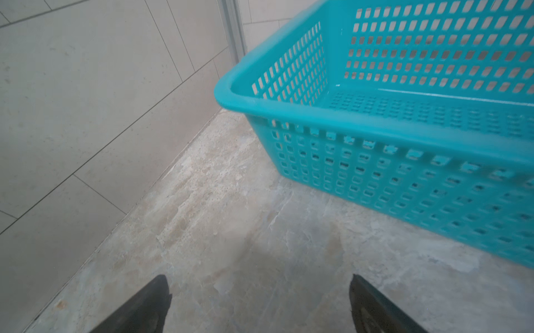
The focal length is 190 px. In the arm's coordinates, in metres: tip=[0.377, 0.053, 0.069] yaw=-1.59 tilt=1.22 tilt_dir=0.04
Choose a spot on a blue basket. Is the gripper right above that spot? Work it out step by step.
Blue basket: pixel (375, 121)
Going straight down, the gripper lands at: (272, 303)
Error right in the picture ~ 0.065 m
Error up in the picture ~ 0.053 m
Picture right, in the arm's axes = (cos(yaw), sin(yaw)) = (cos(-1.59), sin(-1.59)) = (-0.019, -1.000)
Picture up, in the arm's axes = (-sin(yaw), cos(yaw)) = (1.000, -0.019)
Move = error right * picture right + error up * picture up = 0.065 * (-0.019, -1.000) + 0.053 * (1.000, -0.019) = (0.052, -0.066) m
Target = tip + move = (0.377, 0.053) + (0.052, -0.066) = (0.429, -0.013) m
Distance to move = sqrt(0.052**2 + (-0.066)**2) = 0.084 m
Lined up (within 0.02 m)? 0.084 >= 0.02, so no
